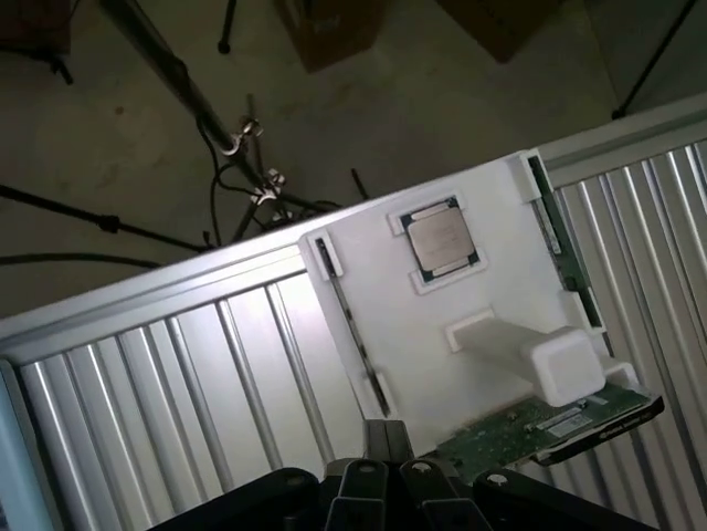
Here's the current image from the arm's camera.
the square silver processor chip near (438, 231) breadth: 4 cm.
